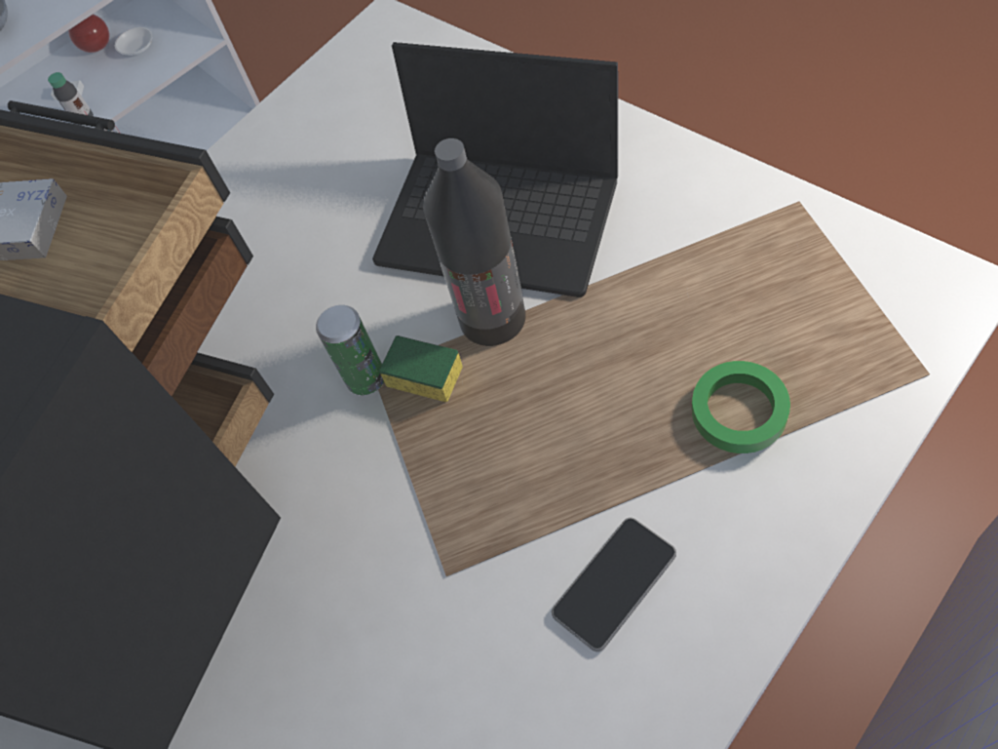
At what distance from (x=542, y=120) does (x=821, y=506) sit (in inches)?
24.01

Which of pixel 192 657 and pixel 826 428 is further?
pixel 826 428

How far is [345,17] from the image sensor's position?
104.70 inches

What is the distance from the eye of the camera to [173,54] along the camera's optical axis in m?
1.985

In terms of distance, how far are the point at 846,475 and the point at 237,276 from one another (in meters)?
0.700

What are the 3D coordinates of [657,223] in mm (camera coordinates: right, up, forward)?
(214, 204, 1268)

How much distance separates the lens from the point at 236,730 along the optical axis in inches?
39.56

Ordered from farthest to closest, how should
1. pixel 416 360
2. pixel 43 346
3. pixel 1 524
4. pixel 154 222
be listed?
pixel 416 360
pixel 154 222
pixel 43 346
pixel 1 524

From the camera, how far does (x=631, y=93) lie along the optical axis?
2.358m

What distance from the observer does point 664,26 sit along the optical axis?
2462 millimetres

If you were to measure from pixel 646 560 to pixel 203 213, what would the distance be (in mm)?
585

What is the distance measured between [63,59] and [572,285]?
4.685 ft

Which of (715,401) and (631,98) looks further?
(631,98)

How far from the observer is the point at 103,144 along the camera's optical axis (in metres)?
0.903

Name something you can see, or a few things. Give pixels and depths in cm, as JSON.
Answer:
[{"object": "laptop", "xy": [520, 144], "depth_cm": 130.0}, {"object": "sponge", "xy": [421, 368], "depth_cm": 115.3}]

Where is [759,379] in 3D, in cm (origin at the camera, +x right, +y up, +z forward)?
(30.6, -0.6, 110.2)

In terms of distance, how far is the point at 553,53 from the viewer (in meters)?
2.469

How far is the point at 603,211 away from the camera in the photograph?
127.3 centimetres
